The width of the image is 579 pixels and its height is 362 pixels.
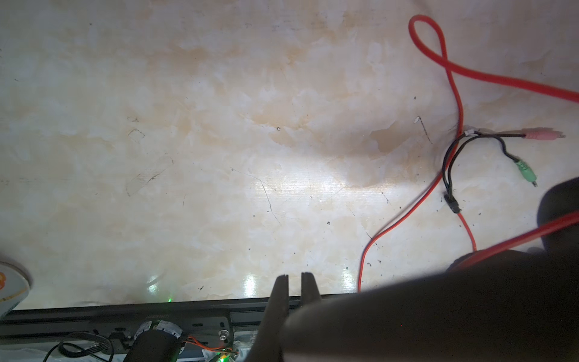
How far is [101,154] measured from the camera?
210mm

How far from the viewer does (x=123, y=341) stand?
292 millimetres

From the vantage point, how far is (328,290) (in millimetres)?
297

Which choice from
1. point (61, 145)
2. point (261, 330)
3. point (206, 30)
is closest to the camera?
point (261, 330)

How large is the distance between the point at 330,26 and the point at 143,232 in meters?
0.294

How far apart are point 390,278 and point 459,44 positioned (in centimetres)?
27.7

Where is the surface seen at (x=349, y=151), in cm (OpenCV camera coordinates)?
(6.2, -2.2, 22.0)

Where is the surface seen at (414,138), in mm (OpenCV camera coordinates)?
(131, -35, 218)

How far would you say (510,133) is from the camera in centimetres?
22.0

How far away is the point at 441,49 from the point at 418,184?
131 millimetres

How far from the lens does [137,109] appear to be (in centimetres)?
19.6

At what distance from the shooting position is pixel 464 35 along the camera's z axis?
18.4 cm

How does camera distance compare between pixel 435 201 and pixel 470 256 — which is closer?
pixel 435 201

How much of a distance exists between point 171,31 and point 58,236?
0.266 metres

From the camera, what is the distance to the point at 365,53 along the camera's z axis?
0.187 m

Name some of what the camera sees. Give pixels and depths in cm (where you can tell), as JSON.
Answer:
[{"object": "green plug", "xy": [525, 170], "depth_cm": 23.4}, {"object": "pink plug", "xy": [539, 135]}]

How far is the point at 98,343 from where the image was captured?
0.289 m

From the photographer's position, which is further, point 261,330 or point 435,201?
point 435,201
